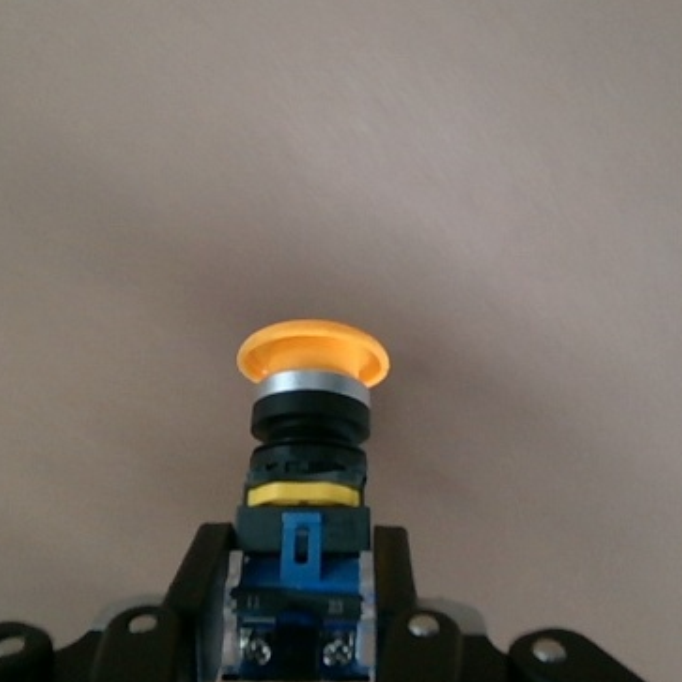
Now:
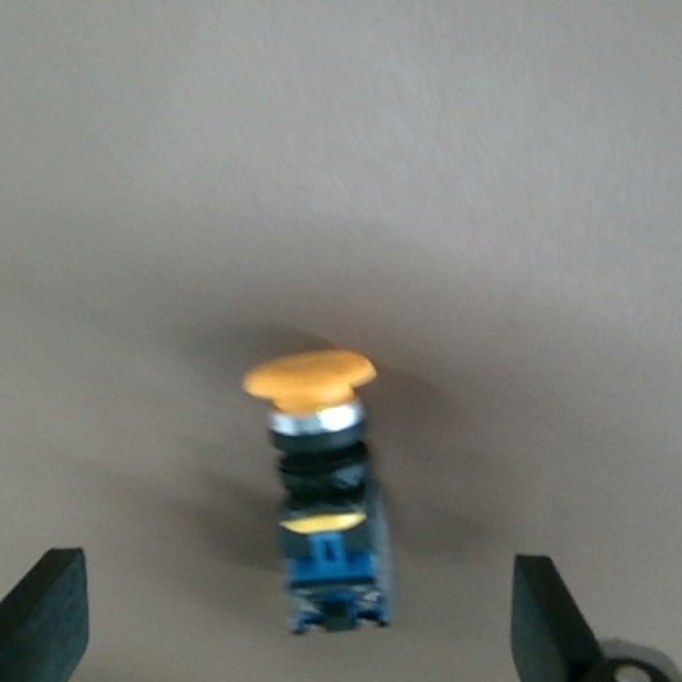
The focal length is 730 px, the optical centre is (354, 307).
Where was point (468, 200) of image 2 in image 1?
[665, 454]
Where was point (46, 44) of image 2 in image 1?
[363, 272]
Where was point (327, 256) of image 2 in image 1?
[548, 474]
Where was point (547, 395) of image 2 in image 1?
out of view
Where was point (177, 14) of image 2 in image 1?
[473, 272]
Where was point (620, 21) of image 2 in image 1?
out of view
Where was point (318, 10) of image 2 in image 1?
[583, 292]
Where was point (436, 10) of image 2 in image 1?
[673, 311]
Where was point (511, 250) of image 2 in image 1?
out of view
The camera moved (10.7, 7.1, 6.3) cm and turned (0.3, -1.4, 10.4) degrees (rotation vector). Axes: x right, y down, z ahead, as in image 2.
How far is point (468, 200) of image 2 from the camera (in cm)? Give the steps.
In image 1: (665, 454)
Lens distortion: small
With the camera's turn undone = (665, 454) rotated by (-0.3, 1.4, -10.4) degrees = (709, 399)
Disparity in x = 709 - 468 = 241 px
Pixels from centre = 709 - 354 = 355 px
Depth = (focal length * move right - pixels from centre * move ahead) / disparity = (730 * 10.7 - 355 * 6.3) / 241 = (7811 - 2236.5) / 241 = 5574.5 / 241 = 23.1 cm
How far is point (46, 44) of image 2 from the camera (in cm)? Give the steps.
In image 1: (363, 272)
Lens distortion: small
With the camera's turn undone = (363, 272) rotated by (-0.3, 1.4, -10.4) degrees = (375, 273)
Disparity in x = 375 - 46 = 329 px
Pixels from centre = 375 - 354 = 21 px
Depth = (focal length * move right - pixels from centre * move ahead) / disparity = (730 * 10.7 - 21 * 6.3) / 329 = (7811 - 132.3) / 329 = 7678.7 / 329 = 23.3 cm
